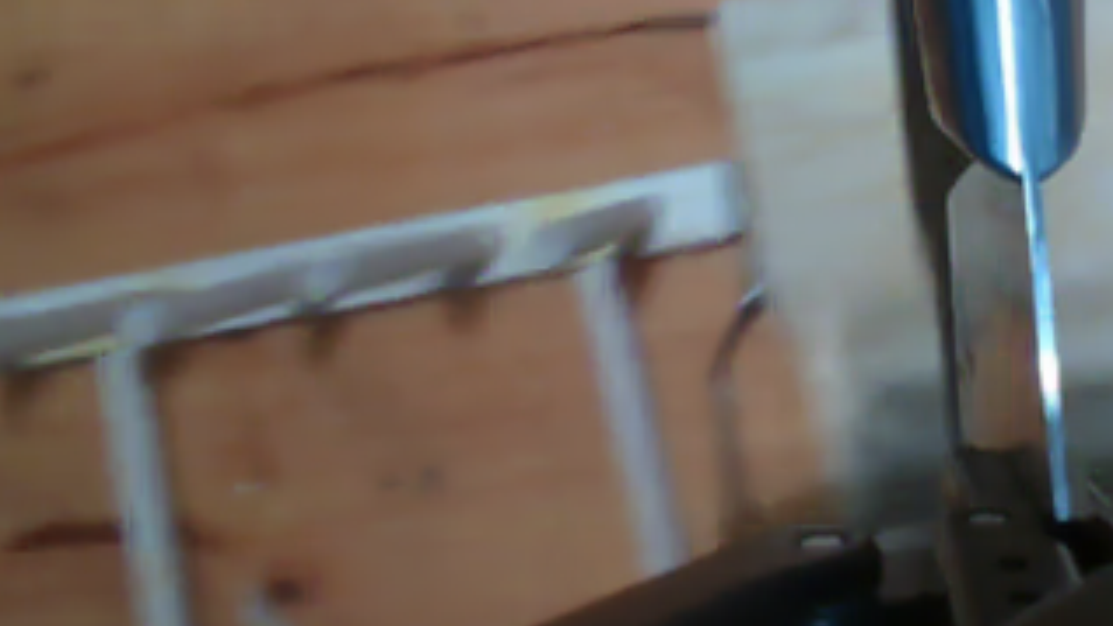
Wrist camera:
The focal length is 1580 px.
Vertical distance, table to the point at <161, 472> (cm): 0.0
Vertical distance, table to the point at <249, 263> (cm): 1.7
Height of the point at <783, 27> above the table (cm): 1.7
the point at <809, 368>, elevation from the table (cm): 1.6
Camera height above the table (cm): 40.6
